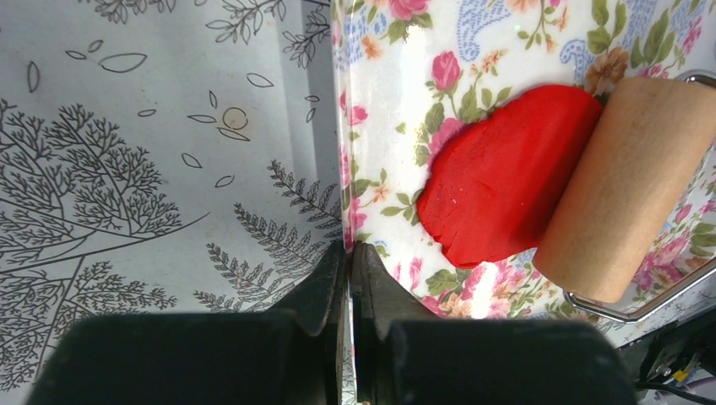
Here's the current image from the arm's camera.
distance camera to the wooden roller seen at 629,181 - 15.1 cm
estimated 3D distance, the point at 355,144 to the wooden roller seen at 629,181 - 11.7 cm
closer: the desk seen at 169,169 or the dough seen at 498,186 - The desk
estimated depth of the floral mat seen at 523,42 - 13.8 cm
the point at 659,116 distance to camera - 14.2 cm
